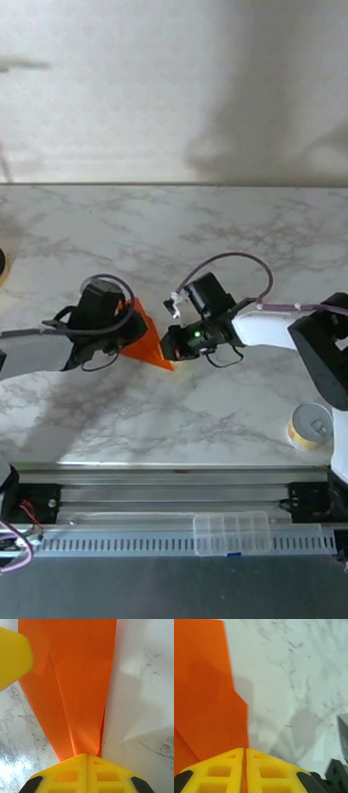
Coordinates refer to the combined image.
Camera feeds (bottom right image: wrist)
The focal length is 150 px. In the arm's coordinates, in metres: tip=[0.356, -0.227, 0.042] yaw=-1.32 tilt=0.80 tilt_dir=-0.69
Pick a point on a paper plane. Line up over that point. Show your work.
Paper plane: at (179, 695)
Where the gripper would land: (222, 745)
Offset right in the image ≈ -0.032 m
Offset up in the image ≈ 0.039 m
Image right, in the arm's axes = (cos(yaw), sin(yaw)) = (cos(-1.32), sin(-1.32)) = (0.248, -0.969)
Image up, in the arm's axes = (-sin(yaw), cos(yaw)) = (0.969, 0.248)
Move = offset right · image right + offset up · image up = -0.032 · (0.248, -0.969) + 0.039 · (0.969, 0.248) = (0.030, 0.041) m
New position = tip + move = (0.356, -0.227) + (0.030, 0.041) = (0.386, -0.186) m
Distance to move = √(0.030² + 0.041²) = 0.051 m
Already lined up (within 0.02 m)? 0.051 ≥ 0.02, so no
